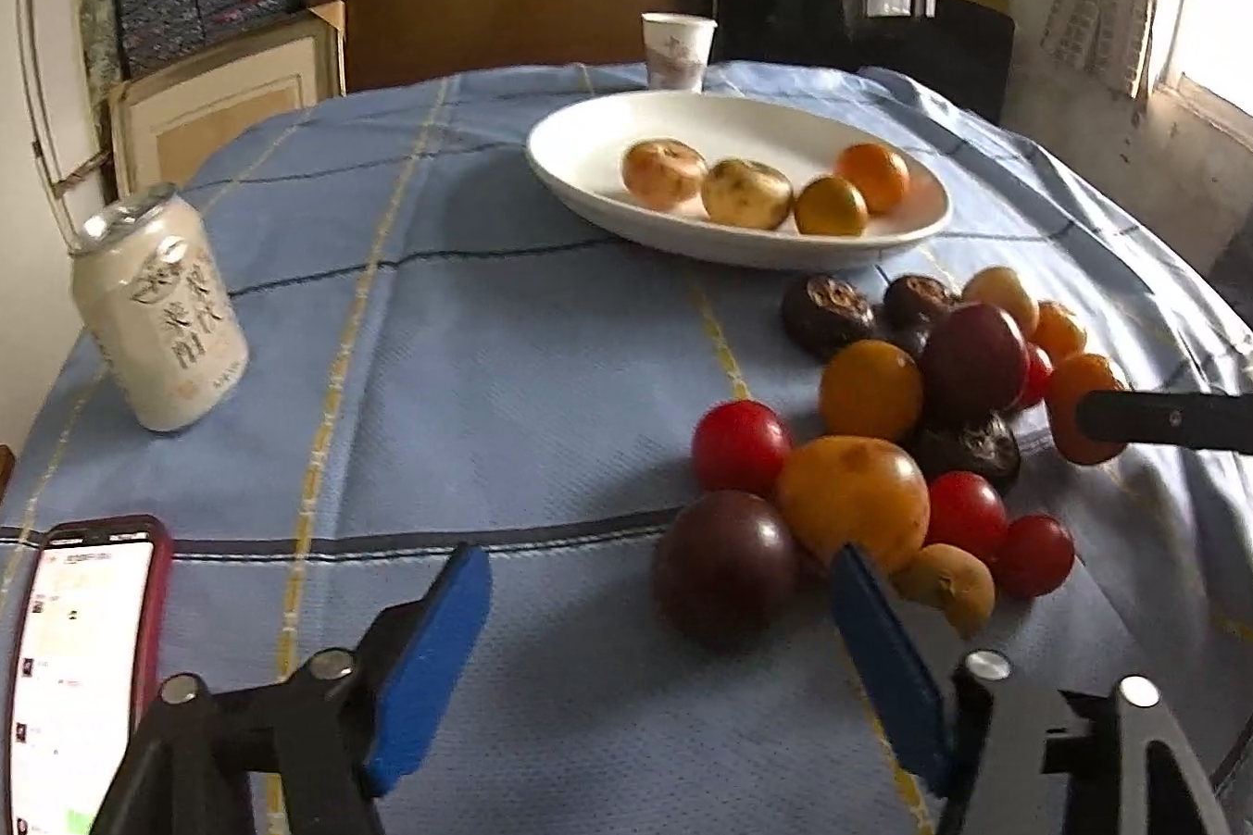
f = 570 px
Question: Would the dark purple round fruit at (725, 564) need a longer hook than the paper cup at (679, 42) to pull it in to the camera?
Answer: no

Question: Is it true that the paper cup at (679, 42) is closer to the camera than the dark purple round fruit at (725, 564)?
Answer: no

Question: Trimming the image upward from its lower edge, which of the paper cup at (679, 42) or the dark purple round fruit at (725, 564) is the first to be trimmed off?
Answer: the dark purple round fruit

Question: Working up from the photo's lower edge, would the dark purple round fruit at (725, 564) be met sooner than the paper cup at (679, 42)?
Answer: yes

